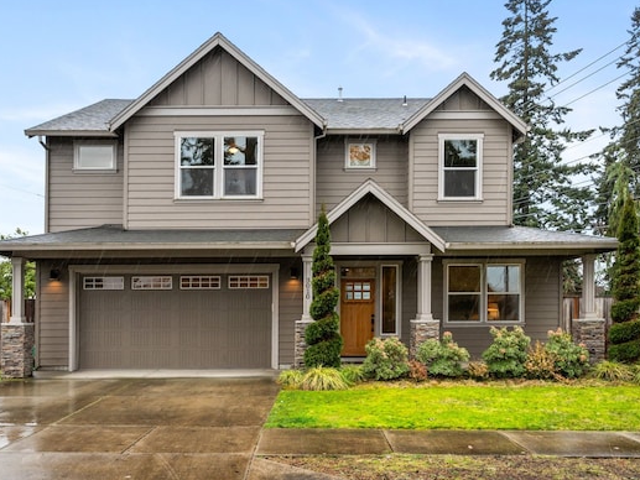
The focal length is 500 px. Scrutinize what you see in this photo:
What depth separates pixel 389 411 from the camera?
7.78 m

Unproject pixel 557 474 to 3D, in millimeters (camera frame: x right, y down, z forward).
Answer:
(2456, 2424, 5179)

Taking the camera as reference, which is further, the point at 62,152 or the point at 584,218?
the point at 584,218

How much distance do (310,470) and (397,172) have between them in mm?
9170

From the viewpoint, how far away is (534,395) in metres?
9.02

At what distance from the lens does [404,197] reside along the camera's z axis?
42.9 feet

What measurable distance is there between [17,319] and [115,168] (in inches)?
167

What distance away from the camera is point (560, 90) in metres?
26.7

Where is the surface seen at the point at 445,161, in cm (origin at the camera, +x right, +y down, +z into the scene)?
(318, -200, 1288)

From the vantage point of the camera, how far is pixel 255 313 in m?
12.2

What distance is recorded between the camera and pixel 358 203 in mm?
10921

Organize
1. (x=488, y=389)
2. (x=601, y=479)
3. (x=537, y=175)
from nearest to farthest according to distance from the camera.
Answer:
(x=601, y=479) → (x=488, y=389) → (x=537, y=175)

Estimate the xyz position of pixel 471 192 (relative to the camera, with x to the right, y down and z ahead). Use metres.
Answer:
(3.85, -1.21, 12.90)

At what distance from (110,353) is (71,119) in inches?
243

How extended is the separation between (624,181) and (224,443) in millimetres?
21388

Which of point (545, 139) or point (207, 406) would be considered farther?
point (545, 139)

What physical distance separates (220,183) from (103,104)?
17.9 feet

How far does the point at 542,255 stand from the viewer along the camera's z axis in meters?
12.2

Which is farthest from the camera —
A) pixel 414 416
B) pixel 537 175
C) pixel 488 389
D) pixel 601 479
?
pixel 537 175

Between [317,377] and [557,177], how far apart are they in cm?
2191

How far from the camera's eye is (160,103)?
12332mm

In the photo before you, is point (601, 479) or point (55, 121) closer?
point (601, 479)

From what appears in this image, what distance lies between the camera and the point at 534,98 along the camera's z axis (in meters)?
27.0
